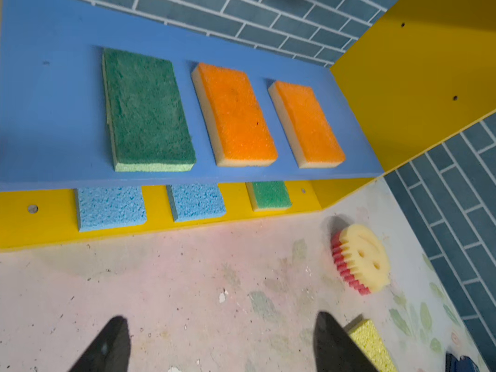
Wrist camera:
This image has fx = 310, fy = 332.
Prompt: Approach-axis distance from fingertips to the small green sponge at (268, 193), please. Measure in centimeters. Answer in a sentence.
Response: In the gripper's forward direction, the gap from the tips to the small green sponge at (268, 193) measures 34.9 cm.

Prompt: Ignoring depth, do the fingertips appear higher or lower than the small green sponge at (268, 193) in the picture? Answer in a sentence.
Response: In the picture, the fingertips appear lower than the small green sponge at (268, 193).

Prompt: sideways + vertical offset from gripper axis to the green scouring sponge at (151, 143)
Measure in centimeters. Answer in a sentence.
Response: Aligning the claw with the green scouring sponge at (151, 143) in the gripper frame takes 5.4 cm to the left and 2.9 cm down.

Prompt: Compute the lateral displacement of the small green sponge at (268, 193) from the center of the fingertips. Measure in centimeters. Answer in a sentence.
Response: To be in line with the small green sponge at (268, 193), the fingertips should slide 8.5 cm to the right.

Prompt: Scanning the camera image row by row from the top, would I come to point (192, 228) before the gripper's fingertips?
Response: Yes.

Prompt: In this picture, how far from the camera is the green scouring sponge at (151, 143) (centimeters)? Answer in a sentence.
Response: Looking through the camera, the green scouring sponge at (151, 143) is about 26.7 cm away.

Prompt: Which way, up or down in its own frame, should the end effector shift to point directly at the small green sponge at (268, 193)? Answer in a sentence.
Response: In the gripper frame, the vertical direction toward the small green sponge at (268, 193) is down.

